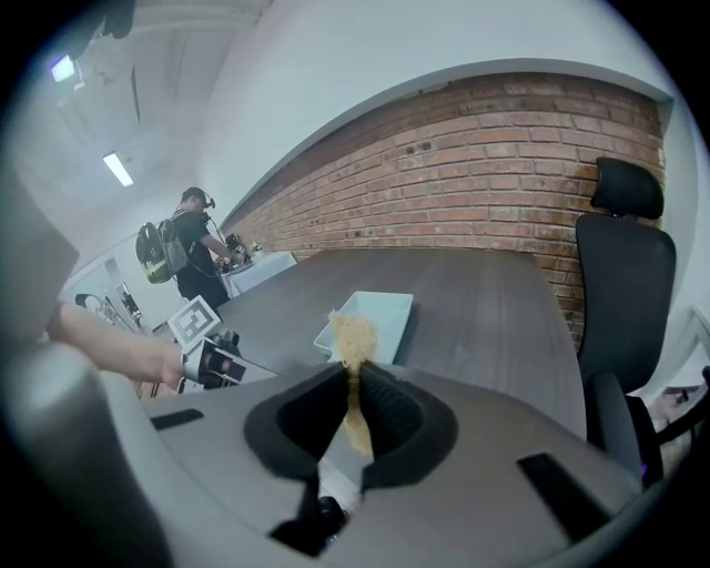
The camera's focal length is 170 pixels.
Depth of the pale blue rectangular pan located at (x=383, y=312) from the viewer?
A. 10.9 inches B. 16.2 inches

B

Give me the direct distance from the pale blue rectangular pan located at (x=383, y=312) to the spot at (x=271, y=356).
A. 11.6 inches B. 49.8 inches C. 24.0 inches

A

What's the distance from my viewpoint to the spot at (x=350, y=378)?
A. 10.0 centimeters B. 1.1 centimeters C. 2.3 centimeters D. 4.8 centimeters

A

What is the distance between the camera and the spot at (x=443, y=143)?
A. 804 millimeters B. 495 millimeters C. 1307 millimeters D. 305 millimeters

B

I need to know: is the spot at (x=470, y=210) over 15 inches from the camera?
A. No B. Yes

B

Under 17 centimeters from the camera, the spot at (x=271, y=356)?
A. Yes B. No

B

